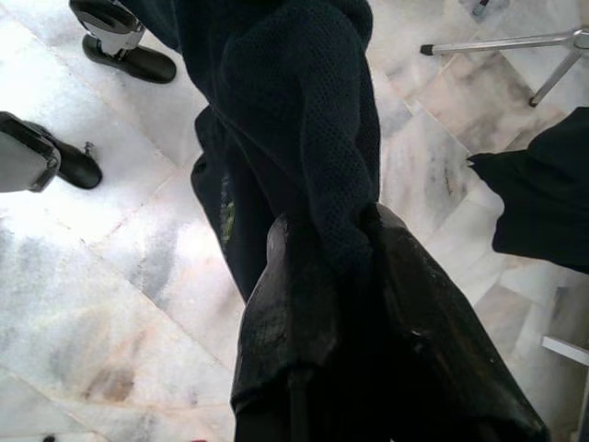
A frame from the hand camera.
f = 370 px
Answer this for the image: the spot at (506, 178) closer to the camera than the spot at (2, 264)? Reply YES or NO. NO.
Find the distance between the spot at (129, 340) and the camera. It's 88.4 centimeters away.
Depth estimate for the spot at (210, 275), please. The spot at (210, 275) sits about 91.8 centimeters away.
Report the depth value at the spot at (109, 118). Around 81.6 centimeters.
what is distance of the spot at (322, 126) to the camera Around 7.2 centimeters.
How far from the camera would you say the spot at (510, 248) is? The spot at (510, 248) sits about 98.7 centimeters away.
